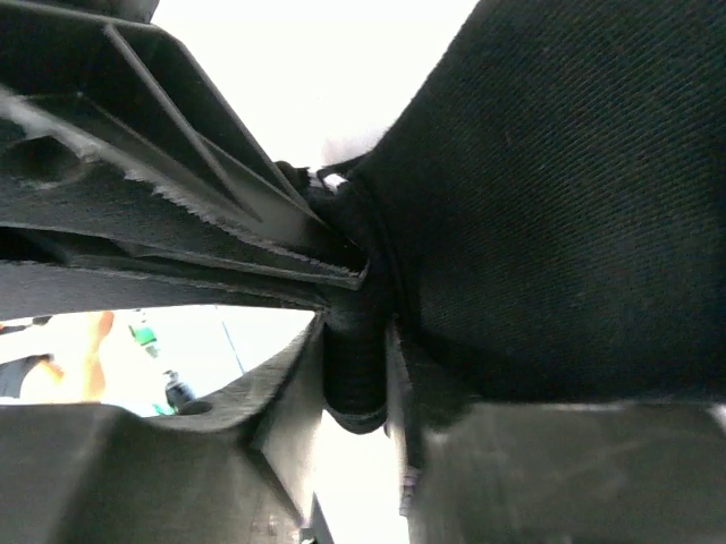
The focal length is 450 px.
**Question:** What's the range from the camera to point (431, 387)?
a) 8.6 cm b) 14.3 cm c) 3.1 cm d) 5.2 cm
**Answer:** a

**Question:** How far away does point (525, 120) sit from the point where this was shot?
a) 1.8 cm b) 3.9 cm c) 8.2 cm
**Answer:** c

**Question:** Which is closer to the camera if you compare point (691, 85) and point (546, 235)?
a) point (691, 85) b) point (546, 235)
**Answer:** a

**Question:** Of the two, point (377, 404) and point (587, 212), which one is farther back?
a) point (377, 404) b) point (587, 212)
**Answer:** a

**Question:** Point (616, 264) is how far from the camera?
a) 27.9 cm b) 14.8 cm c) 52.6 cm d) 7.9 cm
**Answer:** d

